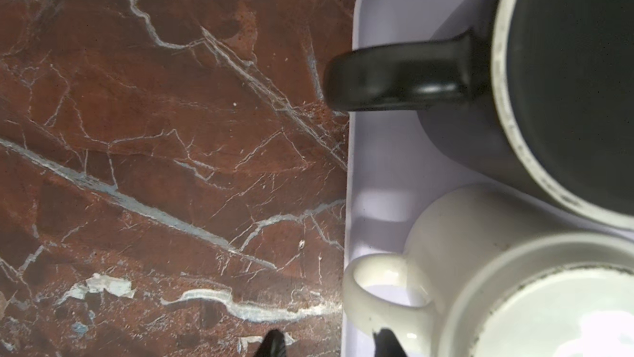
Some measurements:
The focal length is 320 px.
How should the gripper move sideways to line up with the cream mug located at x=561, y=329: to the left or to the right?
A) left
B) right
B
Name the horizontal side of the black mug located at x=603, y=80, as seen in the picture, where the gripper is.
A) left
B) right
A
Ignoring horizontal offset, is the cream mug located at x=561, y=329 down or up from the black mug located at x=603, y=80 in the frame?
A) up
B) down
B
